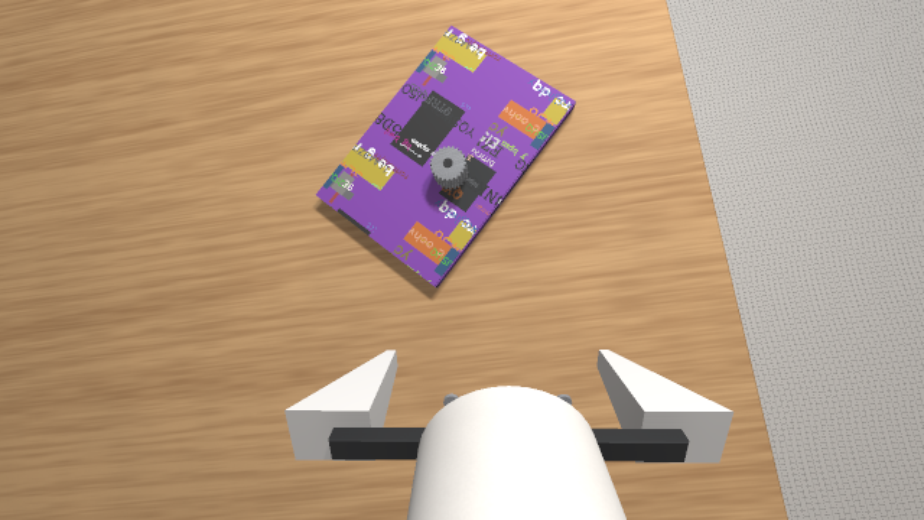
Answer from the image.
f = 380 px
- How far sideways, vertically and forward or back is the point at (604,189) from the tool tip? No need to be exact.
- right by 9 cm, up by 5 cm and forward by 15 cm
- How far sideways, vertically and forward or back is the gear from the tool tip? No need to be exact.
- left by 3 cm, up by 6 cm and forward by 13 cm
- How far sideways, vertically and forward or back is the book from the tool tip? No need to be exact.
- left by 5 cm, up by 10 cm and forward by 18 cm
- How far sideways, vertically and forward or back is the point at (773,491) from the tool tip? No need to be exact.
- right by 19 cm, down by 13 cm and forward by 4 cm
- Align with the point at (729,356): left or right?
- right
